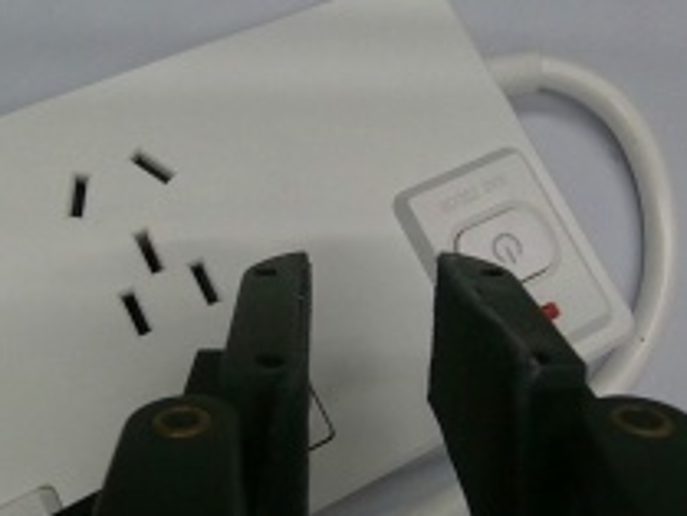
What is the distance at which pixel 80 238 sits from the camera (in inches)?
4.78

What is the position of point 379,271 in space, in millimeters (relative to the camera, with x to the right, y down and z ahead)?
(6, 3, 128)

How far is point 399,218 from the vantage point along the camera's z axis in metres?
0.132

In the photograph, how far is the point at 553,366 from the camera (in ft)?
0.248

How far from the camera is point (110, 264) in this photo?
0.121 meters

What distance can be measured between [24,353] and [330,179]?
61mm

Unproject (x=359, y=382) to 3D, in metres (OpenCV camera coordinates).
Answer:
(0.003, 0.021, 0.121)

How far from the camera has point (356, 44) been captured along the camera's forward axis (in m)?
0.143

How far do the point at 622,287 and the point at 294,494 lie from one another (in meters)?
0.110

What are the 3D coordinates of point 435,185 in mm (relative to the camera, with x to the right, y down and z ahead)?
(17, -13, 134)

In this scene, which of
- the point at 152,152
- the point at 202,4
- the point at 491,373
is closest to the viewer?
the point at 491,373

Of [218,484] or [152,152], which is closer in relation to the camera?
[218,484]

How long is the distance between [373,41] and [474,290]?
7.1 cm

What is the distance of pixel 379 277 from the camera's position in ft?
0.420

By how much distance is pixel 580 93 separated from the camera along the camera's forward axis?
0.168 m

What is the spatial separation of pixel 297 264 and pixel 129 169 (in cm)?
4.1

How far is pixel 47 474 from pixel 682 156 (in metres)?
0.156

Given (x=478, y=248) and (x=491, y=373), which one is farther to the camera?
(x=478, y=248)

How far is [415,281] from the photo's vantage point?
0.129 metres

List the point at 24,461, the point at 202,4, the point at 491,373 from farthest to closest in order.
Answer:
the point at 202,4 → the point at 24,461 → the point at 491,373

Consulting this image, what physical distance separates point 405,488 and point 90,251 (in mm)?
72

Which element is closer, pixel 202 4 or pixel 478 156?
pixel 478 156

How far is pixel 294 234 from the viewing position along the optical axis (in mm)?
128
